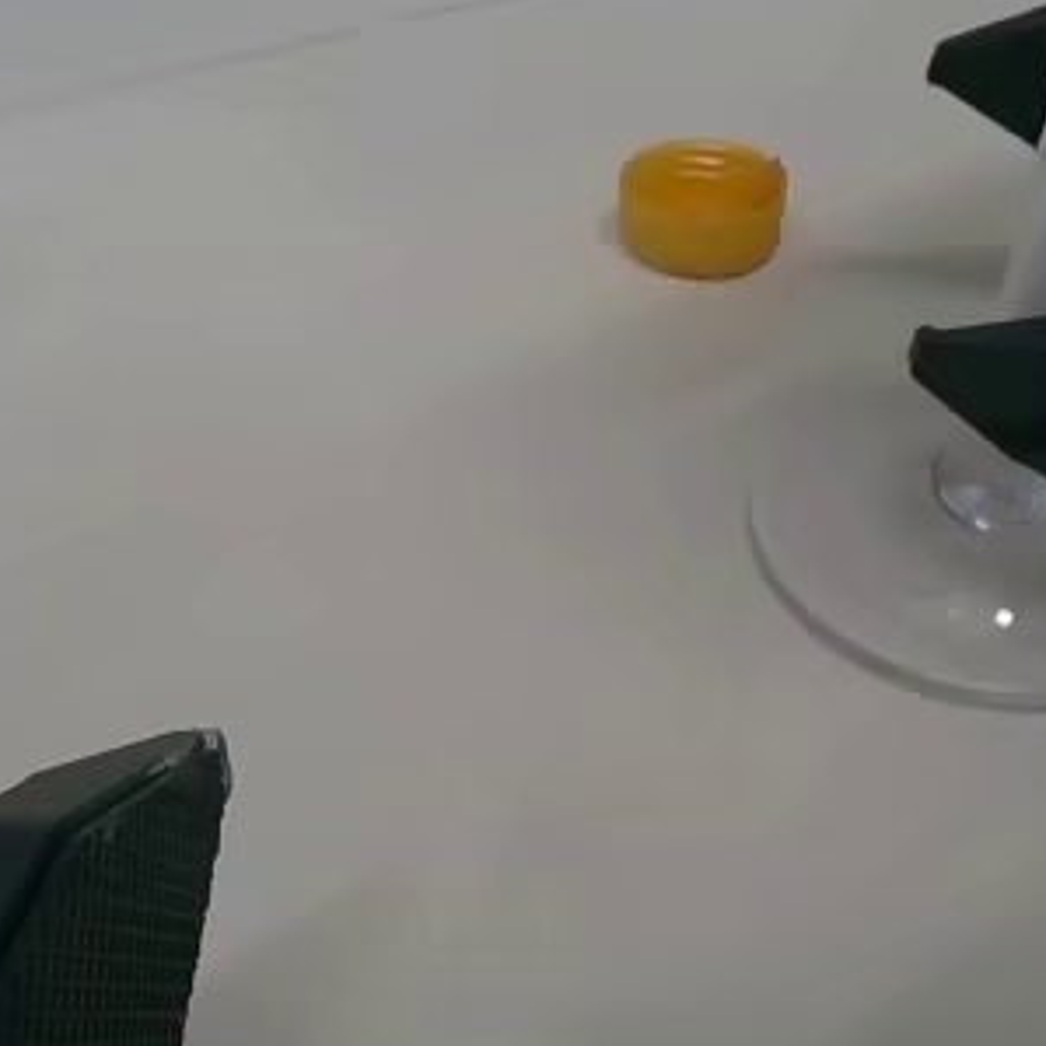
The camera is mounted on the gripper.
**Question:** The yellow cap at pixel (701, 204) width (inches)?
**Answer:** From the image, the width of the yellow cap at pixel (701, 204) is estimated at 1 inch.

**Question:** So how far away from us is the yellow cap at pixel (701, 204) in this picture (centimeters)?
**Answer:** Measured from the camera, the yellow cap at pixel (701, 204) is 25 centimeters away.

